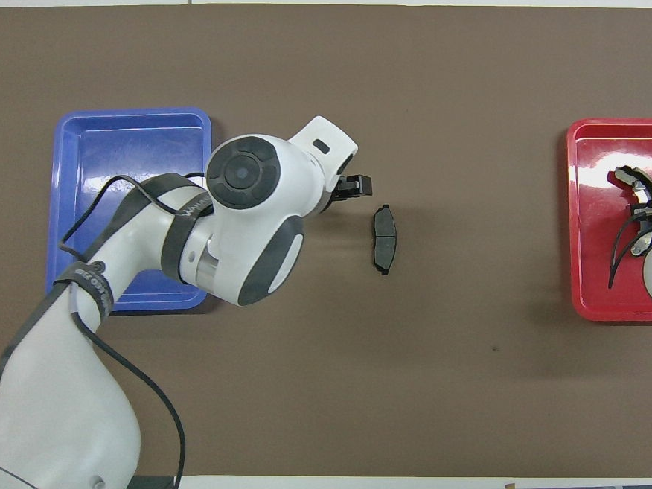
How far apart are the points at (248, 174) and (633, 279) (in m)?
0.661
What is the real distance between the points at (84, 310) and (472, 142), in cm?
62.7
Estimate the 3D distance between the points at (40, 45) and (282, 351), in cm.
68.6
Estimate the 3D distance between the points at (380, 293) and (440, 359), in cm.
14.6
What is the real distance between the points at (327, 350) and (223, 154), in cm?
45.9
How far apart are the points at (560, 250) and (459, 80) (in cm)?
33.8
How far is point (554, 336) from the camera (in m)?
0.839
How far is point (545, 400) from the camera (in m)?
0.820
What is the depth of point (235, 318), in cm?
84.2
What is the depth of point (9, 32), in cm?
91.2
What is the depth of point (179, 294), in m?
0.834
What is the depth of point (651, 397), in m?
0.822
